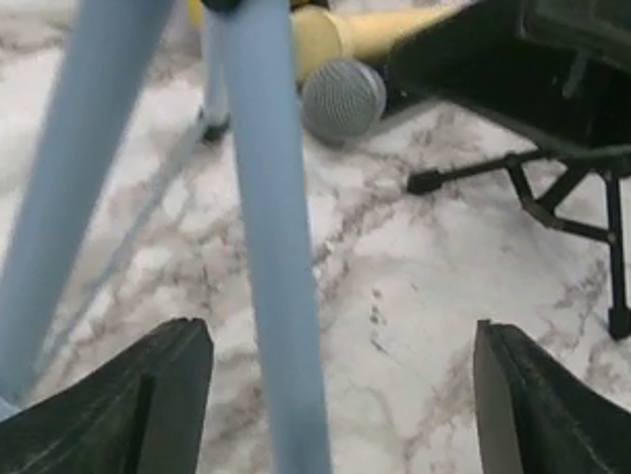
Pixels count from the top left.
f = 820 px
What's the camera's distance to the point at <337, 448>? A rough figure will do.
Roughly 38 cm
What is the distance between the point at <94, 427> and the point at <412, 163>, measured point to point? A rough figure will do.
Roughly 47 cm
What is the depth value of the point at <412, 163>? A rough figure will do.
Roughly 55 cm
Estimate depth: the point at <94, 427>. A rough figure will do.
Roughly 10 cm
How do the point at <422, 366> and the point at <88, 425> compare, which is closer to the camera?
The point at <88, 425>
